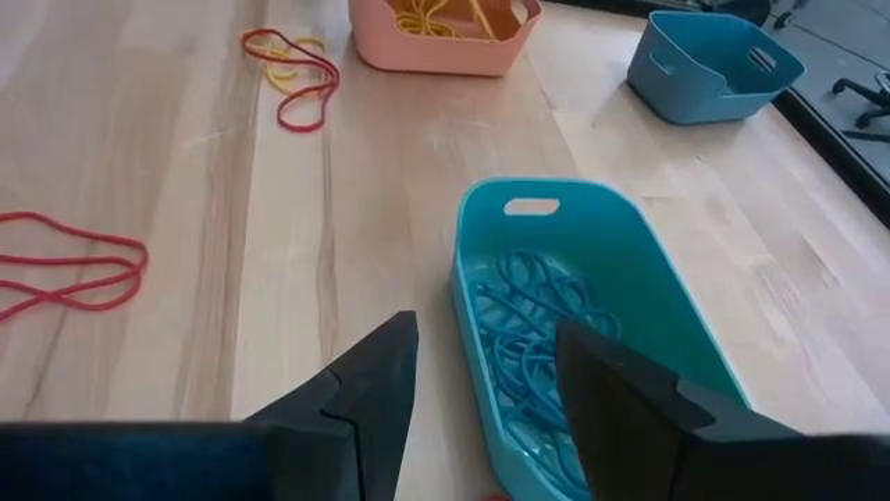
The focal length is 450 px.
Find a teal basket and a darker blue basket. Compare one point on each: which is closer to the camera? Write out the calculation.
Teal basket: at (594, 237), depth ≈ 26.0 cm
Darker blue basket: at (712, 88), depth ≈ 38.5 cm
Depths: 26.0 < 38.5
Answer: teal basket
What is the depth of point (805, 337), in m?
0.30
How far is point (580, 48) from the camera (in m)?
0.48
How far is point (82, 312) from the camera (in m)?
0.20
